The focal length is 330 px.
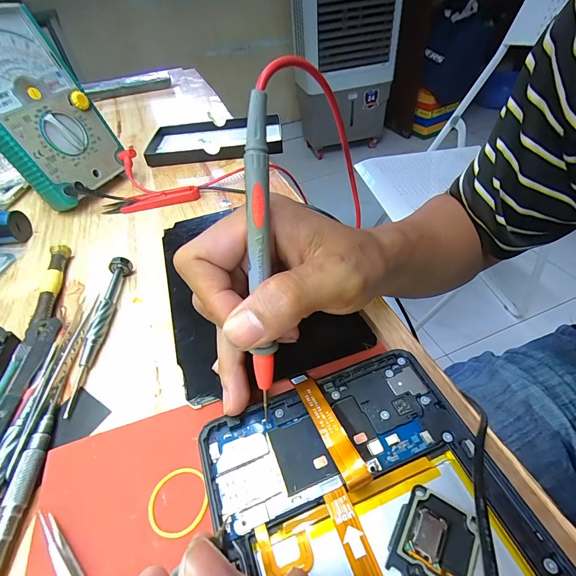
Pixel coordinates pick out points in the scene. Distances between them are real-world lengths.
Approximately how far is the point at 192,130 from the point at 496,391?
50.9 centimetres

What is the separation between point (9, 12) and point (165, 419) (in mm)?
390

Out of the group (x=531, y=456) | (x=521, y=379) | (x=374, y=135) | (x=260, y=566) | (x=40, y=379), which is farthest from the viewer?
(x=374, y=135)

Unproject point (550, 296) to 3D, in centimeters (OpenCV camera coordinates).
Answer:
(92.5, 3.0, 116.4)

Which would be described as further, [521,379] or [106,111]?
[106,111]

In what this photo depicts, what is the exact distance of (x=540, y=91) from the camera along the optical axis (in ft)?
0.78

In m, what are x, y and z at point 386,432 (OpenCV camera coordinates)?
(0.049, 0.071, 0.163)

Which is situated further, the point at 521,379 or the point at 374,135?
the point at 374,135

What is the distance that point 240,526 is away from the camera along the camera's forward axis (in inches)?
5.55

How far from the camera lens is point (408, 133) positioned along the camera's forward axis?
7.401 ft

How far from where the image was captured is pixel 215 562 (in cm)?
9.7

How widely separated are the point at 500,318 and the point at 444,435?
1.16 meters

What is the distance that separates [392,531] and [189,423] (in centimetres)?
10.8

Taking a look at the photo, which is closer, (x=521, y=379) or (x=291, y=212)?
(x=291, y=212)

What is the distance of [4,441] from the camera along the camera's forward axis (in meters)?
0.18

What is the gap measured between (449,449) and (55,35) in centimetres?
226.8

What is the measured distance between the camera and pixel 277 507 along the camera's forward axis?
0.475 ft

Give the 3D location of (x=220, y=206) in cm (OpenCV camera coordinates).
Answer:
(-7.2, -8.6, 35.1)

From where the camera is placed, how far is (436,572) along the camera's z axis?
0.12 meters

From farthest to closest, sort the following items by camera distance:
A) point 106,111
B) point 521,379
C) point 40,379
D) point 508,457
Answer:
point 106,111 > point 521,379 > point 40,379 > point 508,457

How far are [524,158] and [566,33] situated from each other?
7.9 centimetres

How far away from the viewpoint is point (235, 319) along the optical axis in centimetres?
13.8

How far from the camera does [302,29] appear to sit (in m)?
1.92
